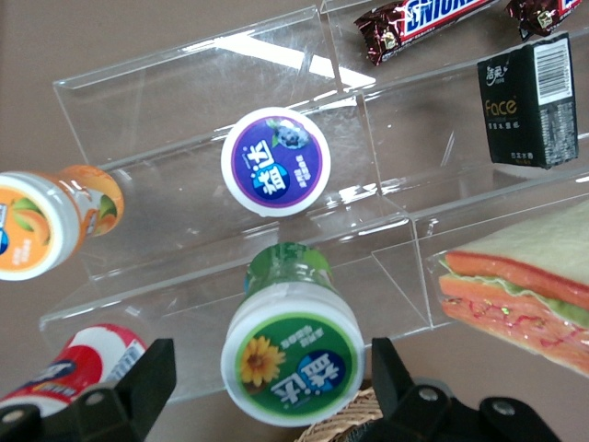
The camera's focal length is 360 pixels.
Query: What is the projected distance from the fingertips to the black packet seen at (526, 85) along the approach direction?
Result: 6.9 centimetres
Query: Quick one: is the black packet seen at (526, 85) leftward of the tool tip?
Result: No
